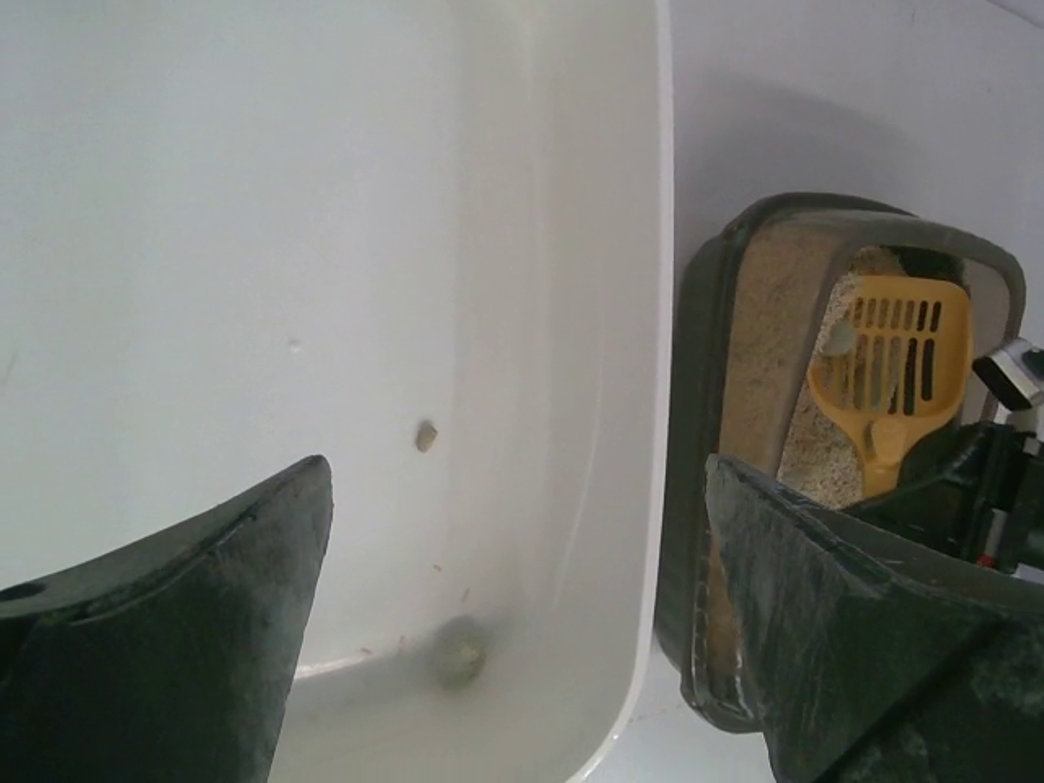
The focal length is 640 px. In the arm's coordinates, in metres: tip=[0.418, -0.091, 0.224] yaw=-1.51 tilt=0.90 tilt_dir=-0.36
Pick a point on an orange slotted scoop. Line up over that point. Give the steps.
Orange slotted scoop: pixel (893, 390)
Where the gripper would land: (342, 403)
Offset right in the picture: about 0.346 m
Offset up in the picture: about -0.004 m
Picture right, in the arm's axes = (cos(yaw), sin(yaw)) = (cos(-1.51), sin(-1.51)) = (0.061, -0.998)
Picture up, in the arm's axes = (-sin(yaw), cos(yaw)) = (0.998, 0.061)
Move = offset right * picture right + offset up * picture up = 0.346 * (0.061, -0.998) + (-0.004) * (0.998, 0.061) = (0.017, -0.346) m
New position = tip + move = (0.418, -0.091) + (0.017, -0.346) = (0.435, -0.437) m
Distance to move = sqrt(0.017^2 + (-0.346)^2) = 0.346 m
Lined up already (within 0.02 m)? 0.346 >= 0.02, so no
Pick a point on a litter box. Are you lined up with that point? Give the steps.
Litter box: pixel (328, 227)
Where the gripper would land: (342, 403)
Offset right in the picture: about -0.005 m
Offset up in the picture: about 0.090 m
Picture right, in the arm's axes = (cos(yaw), sin(yaw)) = (cos(-1.51), sin(-1.51)) = (0.061, -0.998)
Picture up, in the arm's axes = (-sin(yaw), cos(yaw)) = (0.998, 0.061)
Move = offset right * picture right + offset up * picture up = -0.005 * (0.061, -0.998) + 0.090 * (0.998, 0.061) = (0.090, 0.010) m
New position = tip + move = (0.418, -0.091) + (0.090, 0.010) = (0.508, -0.081) m
Distance to move = sqrt(0.090^2 + 0.010^2) = 0.091 m
Lined up (within 0.02 m)? 0.091 >= 0.02, so no
